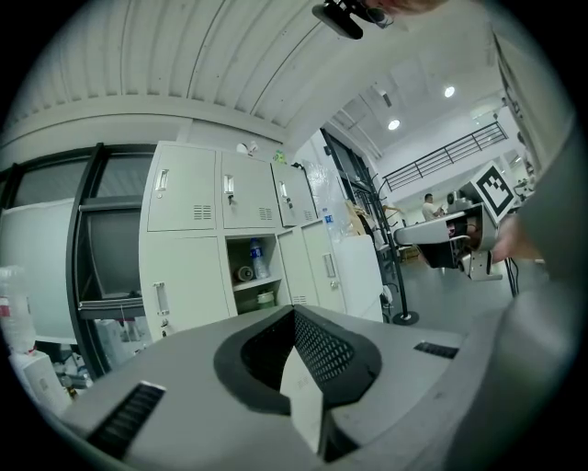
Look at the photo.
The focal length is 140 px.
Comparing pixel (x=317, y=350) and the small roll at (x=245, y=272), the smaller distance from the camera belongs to pixel (x=317, y=350).
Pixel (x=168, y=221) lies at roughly 40.2 cm from the camera.
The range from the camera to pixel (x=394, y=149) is 472.0 cm.
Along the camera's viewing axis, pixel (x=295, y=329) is 9.4 cm out.
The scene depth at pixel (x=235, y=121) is 117.8 cm.
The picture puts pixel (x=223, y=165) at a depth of 59.8 cm.
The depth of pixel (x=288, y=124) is 155.3 cm.
